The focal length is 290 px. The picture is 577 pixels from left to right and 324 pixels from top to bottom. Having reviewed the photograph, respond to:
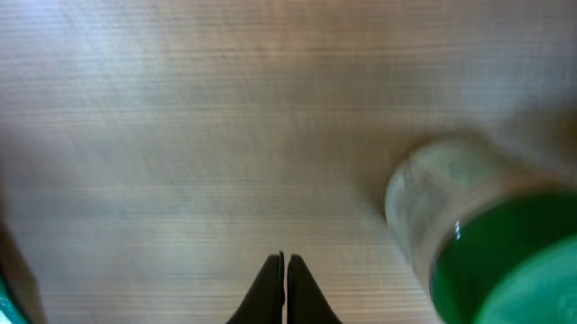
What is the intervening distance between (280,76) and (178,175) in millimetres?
75

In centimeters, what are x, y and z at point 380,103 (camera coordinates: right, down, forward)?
(4.6, -2.8, 14.2)

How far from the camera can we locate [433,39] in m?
0.131

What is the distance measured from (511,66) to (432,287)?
0.354 feet

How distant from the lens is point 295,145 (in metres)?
0.150

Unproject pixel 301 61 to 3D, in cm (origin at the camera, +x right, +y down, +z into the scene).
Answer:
(0.7, -4.7, 13.6)

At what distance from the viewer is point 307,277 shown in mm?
75

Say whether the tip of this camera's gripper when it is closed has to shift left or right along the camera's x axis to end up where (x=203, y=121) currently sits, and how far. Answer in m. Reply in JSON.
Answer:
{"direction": "left", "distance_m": 0.041}

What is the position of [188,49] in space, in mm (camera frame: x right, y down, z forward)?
(-45, -52, 136)

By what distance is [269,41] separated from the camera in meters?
0.134

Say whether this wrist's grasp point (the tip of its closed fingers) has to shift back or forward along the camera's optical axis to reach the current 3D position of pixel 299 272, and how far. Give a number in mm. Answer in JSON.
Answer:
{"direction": "back", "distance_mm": 17}

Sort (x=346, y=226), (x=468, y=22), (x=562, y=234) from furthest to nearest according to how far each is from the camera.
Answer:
1. (x=346, y=226)
2. (x=468, y=22)
3. (x=562, y=234)

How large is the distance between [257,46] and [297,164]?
61 millimetres

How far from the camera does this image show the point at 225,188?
15.9cm

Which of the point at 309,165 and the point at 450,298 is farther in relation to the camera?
the point at 309,165

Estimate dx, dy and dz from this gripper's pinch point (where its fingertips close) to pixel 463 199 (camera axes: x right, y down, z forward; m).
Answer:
(0.064, -0.021, 0.009)

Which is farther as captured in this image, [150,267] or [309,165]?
[150,267]

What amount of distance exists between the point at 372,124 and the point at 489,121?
0.057 metres

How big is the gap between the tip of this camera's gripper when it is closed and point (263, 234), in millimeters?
75

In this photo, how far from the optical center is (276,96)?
14.2 cm

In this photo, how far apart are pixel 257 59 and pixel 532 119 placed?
137 mm

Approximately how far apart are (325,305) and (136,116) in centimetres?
13.0

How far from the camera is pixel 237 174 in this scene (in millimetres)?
156

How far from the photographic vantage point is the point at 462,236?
3.80 inches

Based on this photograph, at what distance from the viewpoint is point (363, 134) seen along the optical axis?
0.147 metres

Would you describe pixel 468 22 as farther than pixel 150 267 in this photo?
No

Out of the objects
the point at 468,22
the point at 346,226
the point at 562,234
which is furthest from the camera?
the point at 346,226
